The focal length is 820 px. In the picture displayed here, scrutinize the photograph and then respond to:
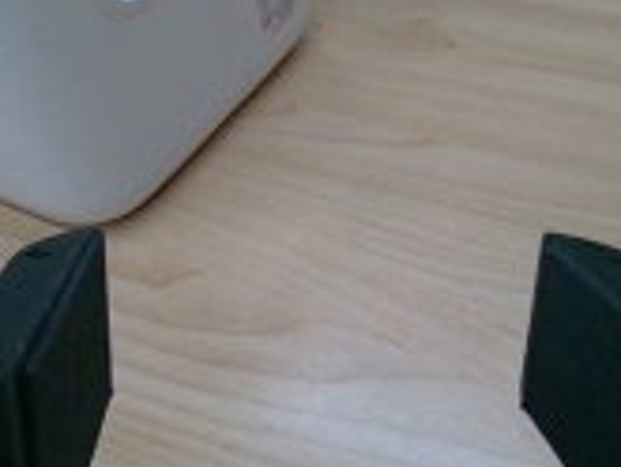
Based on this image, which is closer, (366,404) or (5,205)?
(366,404)

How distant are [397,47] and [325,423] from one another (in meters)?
0.194

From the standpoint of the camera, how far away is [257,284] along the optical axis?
0.969 ft

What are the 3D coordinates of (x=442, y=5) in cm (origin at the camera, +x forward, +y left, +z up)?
(39.5, -6.1, 10.7)

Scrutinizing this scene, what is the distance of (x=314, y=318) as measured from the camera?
281mm

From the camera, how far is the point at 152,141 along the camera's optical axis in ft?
1.013

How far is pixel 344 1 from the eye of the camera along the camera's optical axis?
0.413 metres

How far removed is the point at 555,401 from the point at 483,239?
7.69 inches

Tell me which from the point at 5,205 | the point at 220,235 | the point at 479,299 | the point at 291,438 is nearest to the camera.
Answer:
the point at 291,438

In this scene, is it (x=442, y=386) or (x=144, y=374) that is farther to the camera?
(x=144, y=374)

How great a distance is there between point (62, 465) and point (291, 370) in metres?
0.189

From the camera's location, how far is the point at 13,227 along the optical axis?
339 mm

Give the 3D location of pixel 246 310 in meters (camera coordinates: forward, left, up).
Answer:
(0.288, 0.023, -0.027)

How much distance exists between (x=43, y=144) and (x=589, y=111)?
20.8 centimetres

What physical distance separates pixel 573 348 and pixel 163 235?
0.242 meters

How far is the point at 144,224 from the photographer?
32.7cm

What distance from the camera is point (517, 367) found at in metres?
0.256

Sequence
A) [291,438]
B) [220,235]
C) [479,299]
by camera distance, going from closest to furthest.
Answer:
[291,438]
[479,299]
[220,235]

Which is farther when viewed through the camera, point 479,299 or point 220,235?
point 220,235

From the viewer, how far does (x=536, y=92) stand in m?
0.342

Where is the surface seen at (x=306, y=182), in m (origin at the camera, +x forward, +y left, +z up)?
(0.327, 0.002, 0.020)

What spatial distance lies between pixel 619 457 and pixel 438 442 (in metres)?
0.161

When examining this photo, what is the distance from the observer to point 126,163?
0.304m
